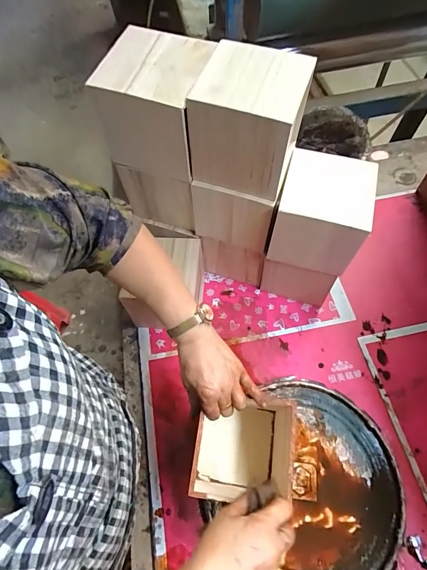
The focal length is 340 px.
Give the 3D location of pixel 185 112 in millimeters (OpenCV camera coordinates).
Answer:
(-33, -201, 395)

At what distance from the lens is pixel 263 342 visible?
643mm

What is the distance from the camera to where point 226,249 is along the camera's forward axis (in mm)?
618

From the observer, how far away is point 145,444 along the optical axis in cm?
56.8

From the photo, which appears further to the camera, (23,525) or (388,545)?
(388,545)

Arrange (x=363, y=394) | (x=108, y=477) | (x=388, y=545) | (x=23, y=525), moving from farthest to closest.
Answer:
(x=363, y=394) → (x=388, y=545) → (x=108, y=477) → (x=23, y=525)

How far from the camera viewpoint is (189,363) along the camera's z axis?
0.433m

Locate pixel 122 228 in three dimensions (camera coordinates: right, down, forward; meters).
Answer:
(-0.105, -0.065, 0.390)

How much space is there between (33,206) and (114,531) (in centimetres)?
34.4

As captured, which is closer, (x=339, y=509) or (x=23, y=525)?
(x=23, y=525)

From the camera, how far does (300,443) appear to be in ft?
1.792

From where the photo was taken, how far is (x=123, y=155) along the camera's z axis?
1.596 ft

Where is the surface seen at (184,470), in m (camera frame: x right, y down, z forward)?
(-0.046, 0.297, 0.542)

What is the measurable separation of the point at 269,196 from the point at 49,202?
279 millimetres

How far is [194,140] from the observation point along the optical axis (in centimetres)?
43.1

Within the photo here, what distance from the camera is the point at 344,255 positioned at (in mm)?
507

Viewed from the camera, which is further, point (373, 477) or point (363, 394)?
point (363, 394)

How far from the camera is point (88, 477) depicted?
0.278 metres

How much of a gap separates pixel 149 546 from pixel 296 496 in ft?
0.769

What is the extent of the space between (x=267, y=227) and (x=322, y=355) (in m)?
0.266

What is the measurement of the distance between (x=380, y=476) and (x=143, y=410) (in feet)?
1.290

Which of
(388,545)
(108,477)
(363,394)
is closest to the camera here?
(108,477)

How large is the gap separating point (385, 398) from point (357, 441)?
0.093m
